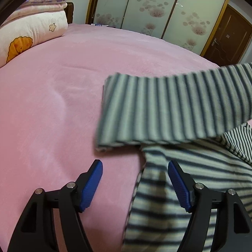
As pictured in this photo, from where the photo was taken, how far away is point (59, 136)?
13.8cm

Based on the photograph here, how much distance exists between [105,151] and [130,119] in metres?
0.05

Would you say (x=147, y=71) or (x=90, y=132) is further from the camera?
(x=147, y=71)

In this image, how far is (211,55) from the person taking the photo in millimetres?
1741

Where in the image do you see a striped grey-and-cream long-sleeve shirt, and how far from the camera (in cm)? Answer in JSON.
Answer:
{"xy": [220, 176], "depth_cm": 13.2}

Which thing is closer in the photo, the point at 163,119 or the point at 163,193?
the point at 163,193

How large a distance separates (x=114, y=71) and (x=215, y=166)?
0.30 metres

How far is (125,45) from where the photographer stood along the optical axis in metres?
0.49

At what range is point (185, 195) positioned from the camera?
0.205ft

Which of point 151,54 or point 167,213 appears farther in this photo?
point 151,54

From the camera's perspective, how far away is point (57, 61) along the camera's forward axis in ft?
0.93

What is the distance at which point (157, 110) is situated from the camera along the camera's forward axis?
6.47 inches

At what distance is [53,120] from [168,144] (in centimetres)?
16.5

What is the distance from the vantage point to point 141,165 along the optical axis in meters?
0.13

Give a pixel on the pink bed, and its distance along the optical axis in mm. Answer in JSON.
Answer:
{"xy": [37, 116], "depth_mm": 150}

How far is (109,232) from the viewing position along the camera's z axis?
3.22 inches

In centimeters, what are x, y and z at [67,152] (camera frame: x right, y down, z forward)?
(-7.1, 3.0, 12.8)

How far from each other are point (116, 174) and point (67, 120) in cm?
10.0

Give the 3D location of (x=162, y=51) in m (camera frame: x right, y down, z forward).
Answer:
(0.203, -0.432, 0.564)
